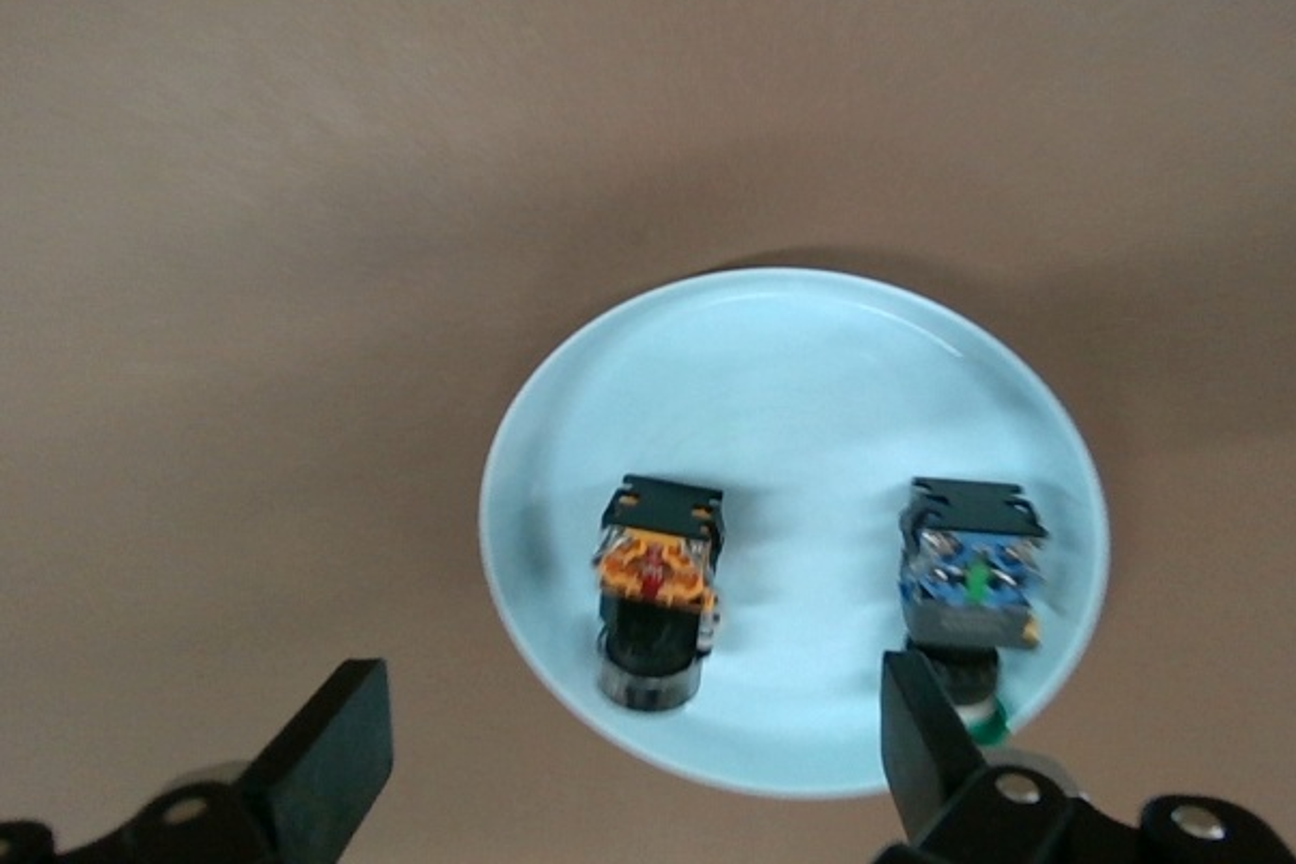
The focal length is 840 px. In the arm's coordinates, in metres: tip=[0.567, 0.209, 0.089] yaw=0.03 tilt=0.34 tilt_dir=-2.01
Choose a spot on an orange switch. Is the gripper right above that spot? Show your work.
Orange switch: at (654, 594)
Where the gripper would land: (710, 439)
Gap right in the picture ≈ -0.013 m
Gap up in the picture ≈ -0.038 m
Picture right, in the arm's axes = (cos(yaw), sin(yaw)) = (cos(0.03), sin(0.03)) = (1.000, 0.030)
Picture up, in the arm's axes = (-sin(yaw), cos(yaw)) = (-0.030, 1.000)
Move = gap right × picture right + gap up × picture up = -0.013 × (1.000, 0.030) + (-0.038) × (-0.030, 1.000) = (-0.012, -0.038) m
Target = tip + move = (0.567, 0.209) + (-0.012, -0.038) = (0.555, 0.171) m
Distance to move = √((-0.012)² + (-0.038)²) = 0.040 m
Lined up (within 0.02 m)? 0.040 ≥ 0.02, so no
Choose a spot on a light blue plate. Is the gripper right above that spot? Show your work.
Light blue plate: at (798, 413)
Where the gripper would land: (710, 439)
Gap right in the picture ≈ 0.026 m
Gap up in the picture ≈ 0.010 m
Picture right, in the arm's axes = (cos(yaw), sin(yaw)) = (cos(0.03), sin(0.03)) = (1.000, 0.030)
Picture up, in the arm's axes = (-sin(yaw), cos(yaw)) = (-0.030, 1.000)
Move = gap right × picture right + gap up × picture up = 0.026 × (1.000, 0.030) + 0.010 × (-0.030, 1.000) = (0.026, 0.011) m
Target = tip + move = (0.567, 0.209) + (0.026, 0.011) = (0.593, 0.220) m
Distance to move = √(0.026² + 0.011²) = 0.028 m
Lined up (within 0.02 m)? 0.028 ≥ 0.02, so no
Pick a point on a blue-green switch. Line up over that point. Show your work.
Blue-green switch: at (974, 577)
Where the gripper would land: (710, 439)
Gap right in the picture ≈ 0.077 m
Gap up in the picture ≈ -0.024 m
Picture right, in the arm's axes = (cos(yaw), sin(yaw)) = (cos(0.03), sin(0.03)) = (1.000, 0.030)
Picture up, in the arm's axes = (-sin(yaw), cos(yaw)) = (-0.030, 1.000)
Move = gap right × picture right + gap up × picture up = 0.077 × (1.000, 0.030) + (-0.024) × (-0.030, 1.000) = (0.078, -0.022) m
Target = tip + move = (0.567, 0.209) + (0.078, -0.022) = (0.645, 0.187) m
Distance to move = √(0.078² + (-0.022)²) = 0.081 m
Lined up to begin with (within 0.02 m)? 0.081 ≥ 0.02, so no
